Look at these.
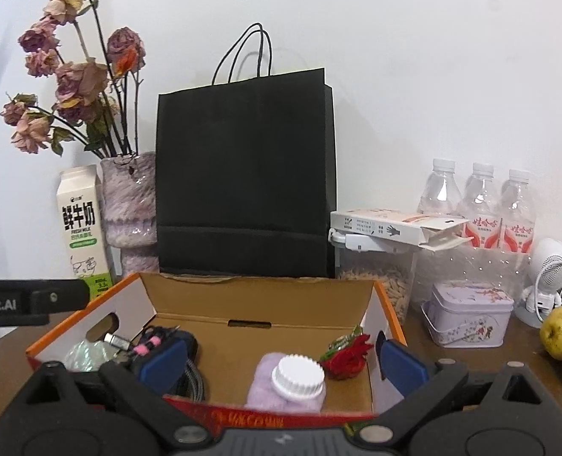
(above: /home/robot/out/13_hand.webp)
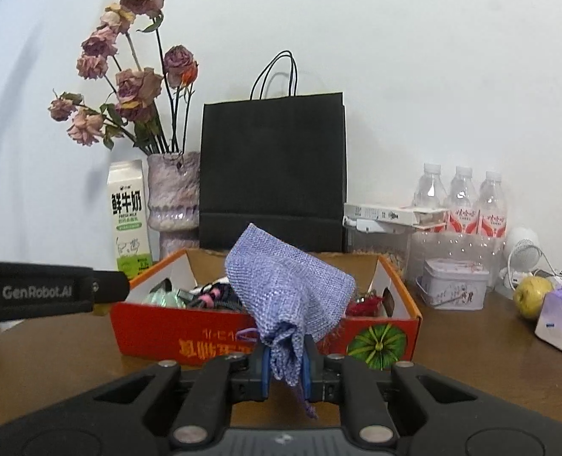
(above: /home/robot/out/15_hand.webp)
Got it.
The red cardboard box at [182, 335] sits 29.4 cm from the camera.
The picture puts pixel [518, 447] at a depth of 3.6 cm.
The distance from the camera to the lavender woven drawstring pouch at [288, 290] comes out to 13.6 cm.
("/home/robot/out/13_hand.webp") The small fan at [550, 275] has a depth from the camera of 33.0 cm.
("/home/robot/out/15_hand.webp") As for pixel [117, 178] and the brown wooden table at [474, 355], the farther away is pixel [117, 178].
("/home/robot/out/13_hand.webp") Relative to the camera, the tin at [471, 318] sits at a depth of 31.4 cm.
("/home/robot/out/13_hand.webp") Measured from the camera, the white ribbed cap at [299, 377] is 21.2 cm away.
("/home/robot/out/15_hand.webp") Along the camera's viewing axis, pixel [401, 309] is 31.8 cm out.
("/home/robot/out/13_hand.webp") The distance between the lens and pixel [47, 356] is 22.0 cm.
